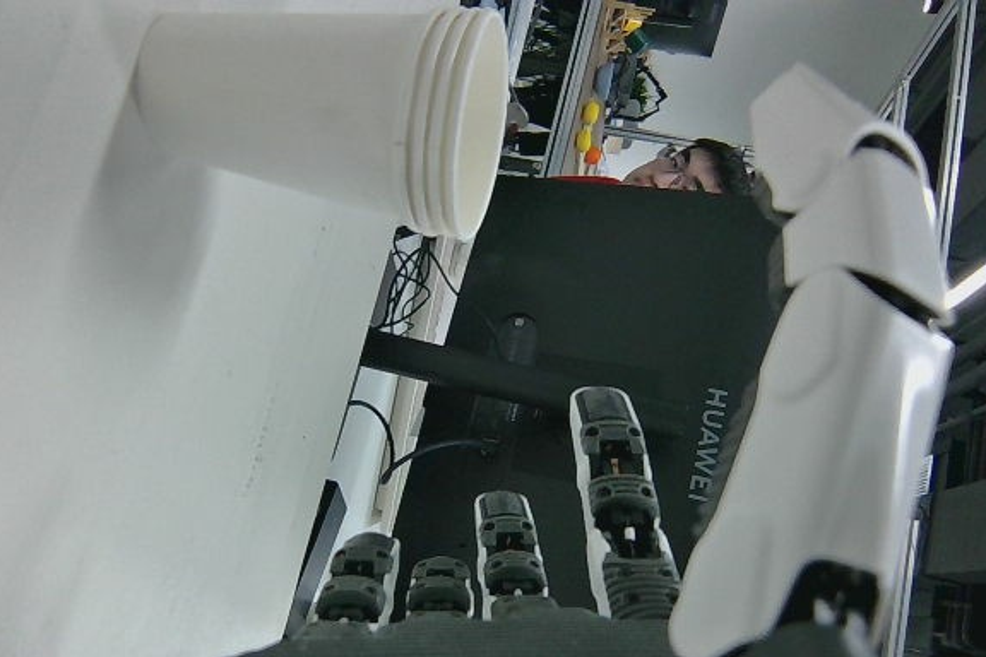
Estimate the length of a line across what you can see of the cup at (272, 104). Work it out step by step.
Actual size ~ 13.8 cm
Opposite edges: (136, 92), (502, 126)
Size in the image = sqrt((502 - 136)**2 + (126 - 92)**2) = 368 px
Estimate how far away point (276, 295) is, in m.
0.439
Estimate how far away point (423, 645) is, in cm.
9.8
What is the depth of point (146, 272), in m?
0.315
